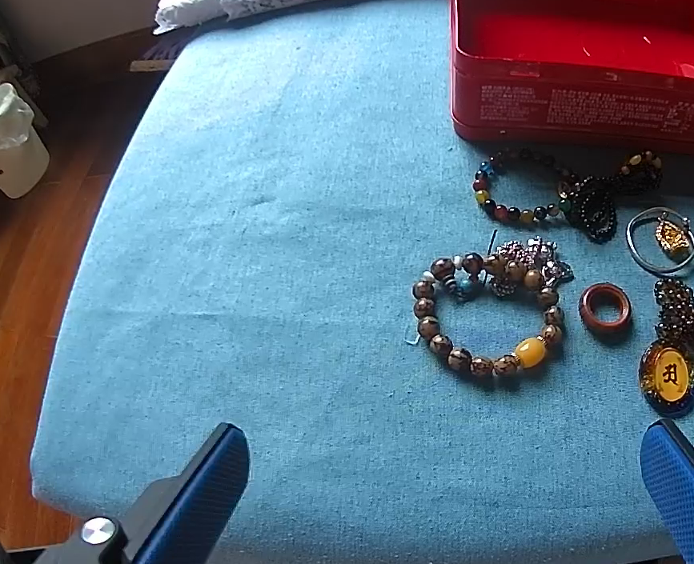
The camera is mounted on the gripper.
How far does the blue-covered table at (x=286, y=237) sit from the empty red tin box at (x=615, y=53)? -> It's about 0.313m.
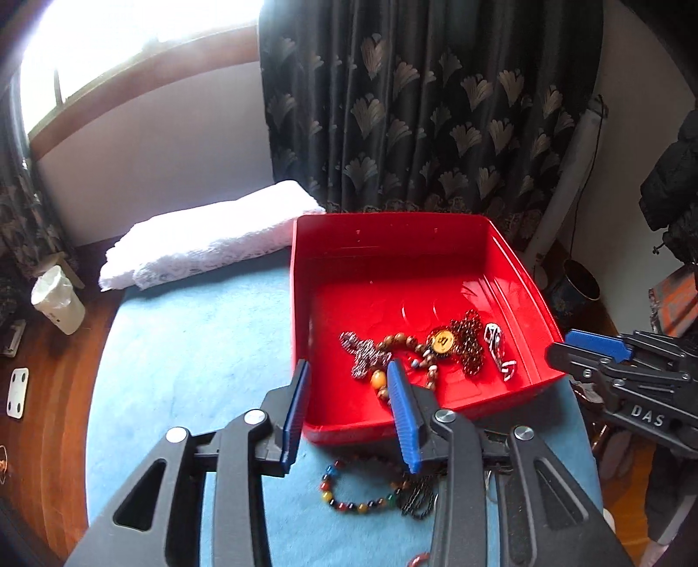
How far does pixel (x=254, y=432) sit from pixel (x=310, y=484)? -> It's about 0.155m.
